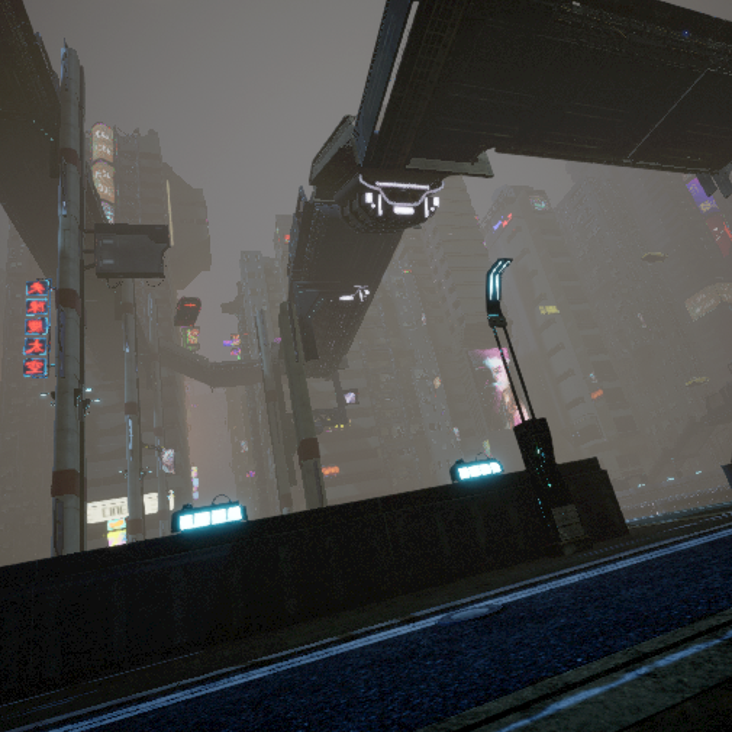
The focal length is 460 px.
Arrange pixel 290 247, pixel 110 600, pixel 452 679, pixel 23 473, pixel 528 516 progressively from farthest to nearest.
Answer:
pixel 23 473 → pixel 290 247 → pixel 528 516 → pixel 110 600 → pixel 452 679

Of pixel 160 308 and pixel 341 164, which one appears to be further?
pixel 160 308

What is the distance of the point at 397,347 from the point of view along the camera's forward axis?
7593 centimetres

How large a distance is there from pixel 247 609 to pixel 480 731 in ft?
23.8

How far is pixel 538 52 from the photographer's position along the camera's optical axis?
47.6 feet

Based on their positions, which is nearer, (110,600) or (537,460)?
(110,600)

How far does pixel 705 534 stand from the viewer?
7288 millimetres

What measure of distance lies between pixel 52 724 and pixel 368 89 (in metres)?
16.7

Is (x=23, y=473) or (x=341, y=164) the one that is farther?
(x=23, y=473)

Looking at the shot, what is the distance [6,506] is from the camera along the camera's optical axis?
76800 mm

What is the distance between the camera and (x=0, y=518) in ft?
249

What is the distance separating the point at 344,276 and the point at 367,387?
41.9 meters

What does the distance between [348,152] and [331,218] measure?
6.42 m

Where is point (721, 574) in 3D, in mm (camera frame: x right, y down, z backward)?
(3237, 1902, -3900)

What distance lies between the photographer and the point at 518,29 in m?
13.8

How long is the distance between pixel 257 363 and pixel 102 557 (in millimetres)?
53371

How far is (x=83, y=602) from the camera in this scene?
7.71 m

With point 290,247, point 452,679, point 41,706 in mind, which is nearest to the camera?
point 452,679

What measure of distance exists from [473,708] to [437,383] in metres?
73.3

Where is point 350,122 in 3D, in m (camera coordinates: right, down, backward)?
(-0.52, -8.88, -17.66)

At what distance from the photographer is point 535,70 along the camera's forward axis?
15.0m

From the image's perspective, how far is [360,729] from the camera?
92.6 inches

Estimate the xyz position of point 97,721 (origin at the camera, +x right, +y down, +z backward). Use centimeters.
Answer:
(-241, 322, -419)
